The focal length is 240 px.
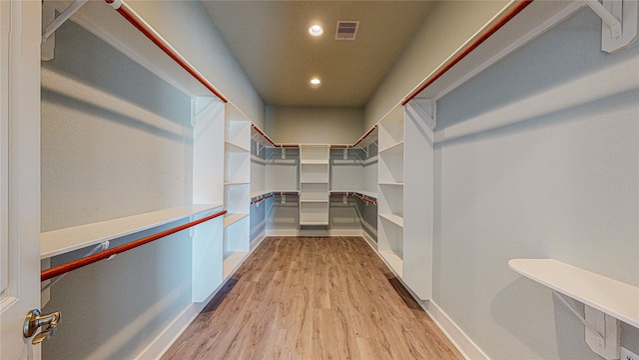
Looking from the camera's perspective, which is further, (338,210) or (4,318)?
(338,210)

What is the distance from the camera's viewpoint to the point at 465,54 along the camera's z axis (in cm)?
125

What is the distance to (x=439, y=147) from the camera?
194cm

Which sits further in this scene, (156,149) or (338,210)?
(338,210)

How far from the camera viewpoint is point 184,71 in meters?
1.46

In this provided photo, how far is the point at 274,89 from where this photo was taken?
12.9 ft

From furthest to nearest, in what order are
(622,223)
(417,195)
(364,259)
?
(364,259), (417,195), (622,223)

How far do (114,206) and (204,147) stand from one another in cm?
81

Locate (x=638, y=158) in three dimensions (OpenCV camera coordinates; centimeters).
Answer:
(101, -7, 77)

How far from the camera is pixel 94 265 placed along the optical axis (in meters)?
1.11

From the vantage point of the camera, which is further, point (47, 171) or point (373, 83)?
point (373, 83)

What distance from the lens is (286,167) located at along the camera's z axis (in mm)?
4844

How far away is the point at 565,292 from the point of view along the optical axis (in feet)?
2.51

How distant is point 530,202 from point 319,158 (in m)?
3.66

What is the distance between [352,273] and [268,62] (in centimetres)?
279

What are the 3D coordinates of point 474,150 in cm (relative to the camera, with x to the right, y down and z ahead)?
(98, -19, 154)

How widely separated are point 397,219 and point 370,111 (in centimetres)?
248

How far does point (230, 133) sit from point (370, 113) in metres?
2.54

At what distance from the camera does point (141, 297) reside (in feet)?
4.63

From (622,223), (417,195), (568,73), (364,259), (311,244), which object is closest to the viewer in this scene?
(622,223)

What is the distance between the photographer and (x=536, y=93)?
111cm

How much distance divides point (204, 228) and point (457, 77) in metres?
2.14

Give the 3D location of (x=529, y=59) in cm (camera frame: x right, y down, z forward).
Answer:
(99, -56, 114)
